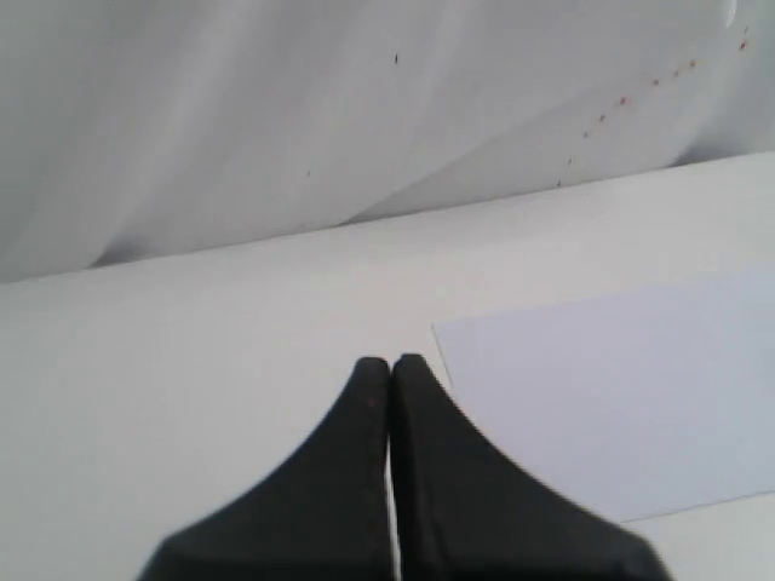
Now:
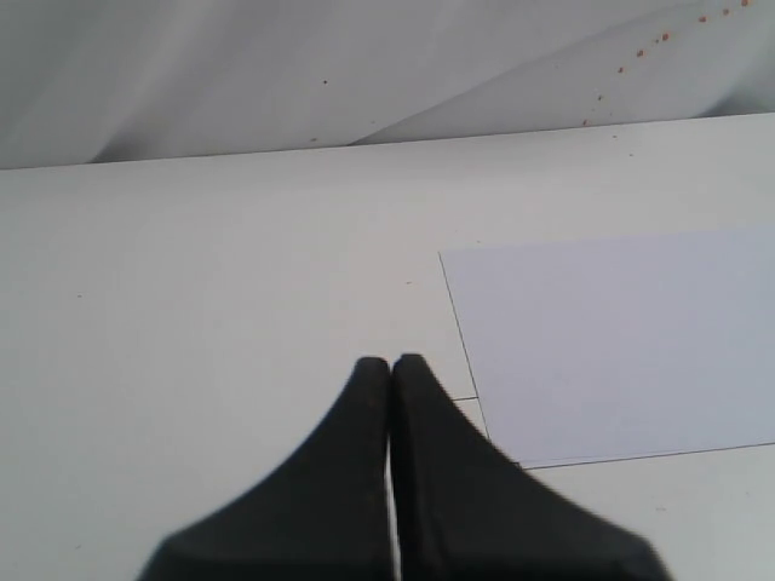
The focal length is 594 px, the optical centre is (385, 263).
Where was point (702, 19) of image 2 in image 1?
[656, 82]
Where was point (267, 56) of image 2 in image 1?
[253, 153]
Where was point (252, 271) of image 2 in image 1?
[255, 364]
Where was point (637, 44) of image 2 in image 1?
[600, 109]
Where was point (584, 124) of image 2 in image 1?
[558, 185]
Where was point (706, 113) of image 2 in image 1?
[672, 164]
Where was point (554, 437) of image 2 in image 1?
hidden
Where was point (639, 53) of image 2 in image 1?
[602, 118]
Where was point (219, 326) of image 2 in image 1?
[227, 424]
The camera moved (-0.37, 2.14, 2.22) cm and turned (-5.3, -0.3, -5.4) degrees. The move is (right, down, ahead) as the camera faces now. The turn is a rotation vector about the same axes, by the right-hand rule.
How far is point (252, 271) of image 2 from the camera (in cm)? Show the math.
Same point in image 1: (255, 364)
Lens distortion: small
With the camera's turn undone = (255, 364) rotated by (5.3, 0.3, 5.4) degrees = (253, 296)
Disparity in y = 296 − 271 = 25 px
Pixels from centre = 296 − 263 = 33 px
Depth = (focal length × move down − pixels from centre × move ahead) ÷ disparity = (594 × 2.14 − 33 × 2.22) ÷ 25 = (1271.16 − 73.26) ÷ 25 = 1197.9 ÷ 25 = 47.9 cm
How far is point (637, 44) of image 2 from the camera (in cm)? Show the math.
Same point in image 1: (600, 109)
Lens distortion: small
With the camera's turn undone = (600, 109) rotated by (5.3, 0.3, 5.4) degrees = (626, 70)
Disparity in y = 70 − 44 = 26 px
Pixels from centre = 70 − 263 = -193 px
Depth = (focal length × move down − pixels from centre × move ahead) ÷ disparity = (594 × 2.14 − (-193) × 2.22) ÷ 26 = (1271.16 − (-428.46)) ÷ 26 = 1699.62 ÷ 26 = 65.4 cm
